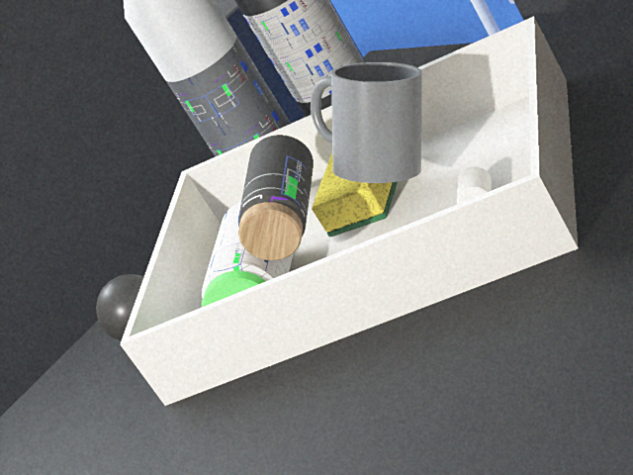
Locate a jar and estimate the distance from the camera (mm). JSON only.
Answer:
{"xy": [275, 197], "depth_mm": 1334}

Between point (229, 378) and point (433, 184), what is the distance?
274mm

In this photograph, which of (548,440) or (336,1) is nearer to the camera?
(548,440)

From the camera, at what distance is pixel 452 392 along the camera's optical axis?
3.782 feet

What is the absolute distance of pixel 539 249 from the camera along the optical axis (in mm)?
1229

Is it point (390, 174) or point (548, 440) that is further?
point (390, 174)

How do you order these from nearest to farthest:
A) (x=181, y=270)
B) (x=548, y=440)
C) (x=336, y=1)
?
(x=548, y=440), (x=181, y=270), (x=336, y=1)

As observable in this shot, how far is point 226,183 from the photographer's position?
61.91 inches

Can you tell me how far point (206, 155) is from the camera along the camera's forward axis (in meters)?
2.068

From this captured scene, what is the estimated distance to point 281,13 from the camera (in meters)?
1.594

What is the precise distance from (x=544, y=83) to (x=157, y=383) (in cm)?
43.9

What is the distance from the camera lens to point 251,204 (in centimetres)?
133.8

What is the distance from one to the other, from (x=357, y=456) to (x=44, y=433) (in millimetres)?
409

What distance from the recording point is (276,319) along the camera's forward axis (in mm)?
1295

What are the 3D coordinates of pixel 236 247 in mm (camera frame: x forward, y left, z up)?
(1367, 72, -9)

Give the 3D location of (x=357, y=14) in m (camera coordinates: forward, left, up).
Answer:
(4.322, -0.117, 0.637)

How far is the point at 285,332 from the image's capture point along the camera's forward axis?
1.302 meters

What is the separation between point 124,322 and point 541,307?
0.447 metres
